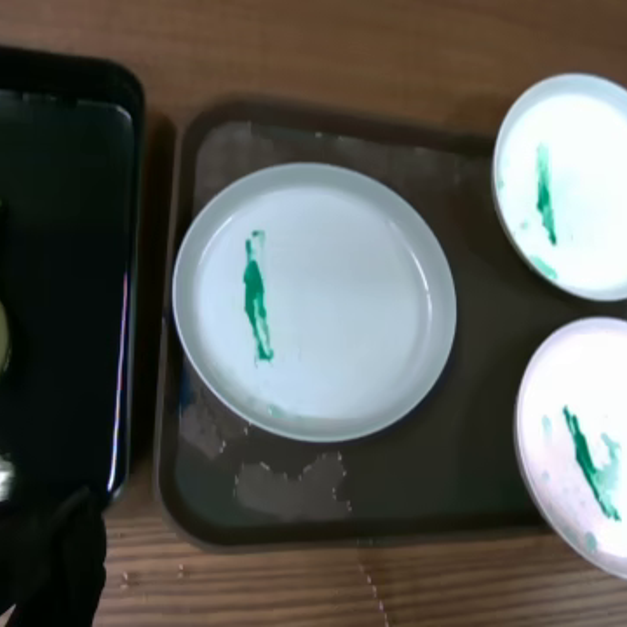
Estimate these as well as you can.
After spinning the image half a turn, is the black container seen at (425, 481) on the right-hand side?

no

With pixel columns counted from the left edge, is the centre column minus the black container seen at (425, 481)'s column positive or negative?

negative

